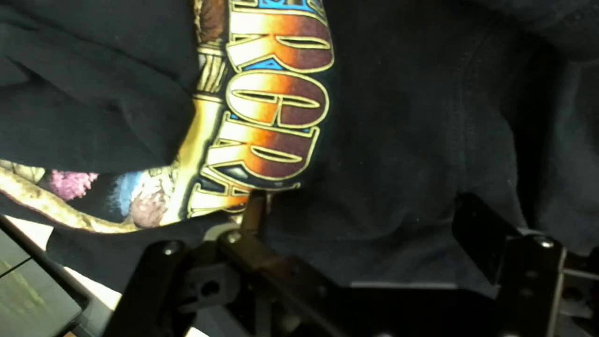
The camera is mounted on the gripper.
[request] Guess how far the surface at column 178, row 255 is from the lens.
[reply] 0.102 m
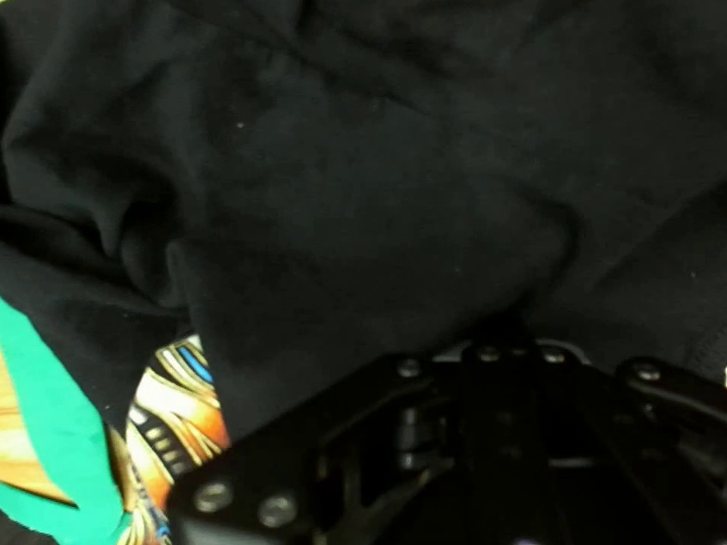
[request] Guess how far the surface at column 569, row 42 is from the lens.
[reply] 0.141 m
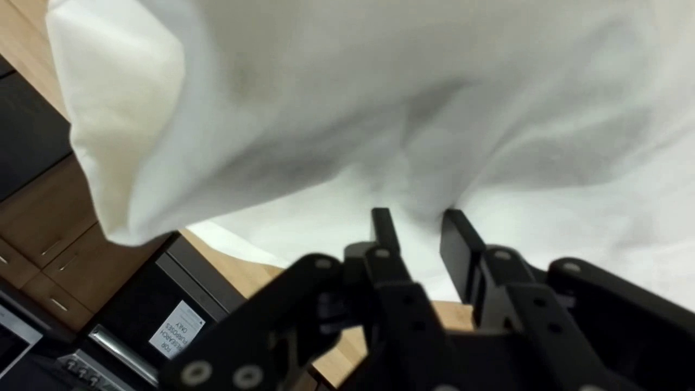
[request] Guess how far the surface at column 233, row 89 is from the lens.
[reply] 0.164 m
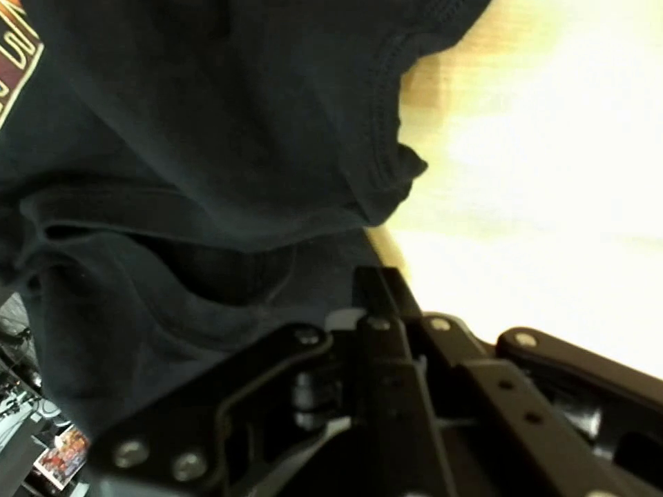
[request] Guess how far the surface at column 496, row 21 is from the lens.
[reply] 0.201 m
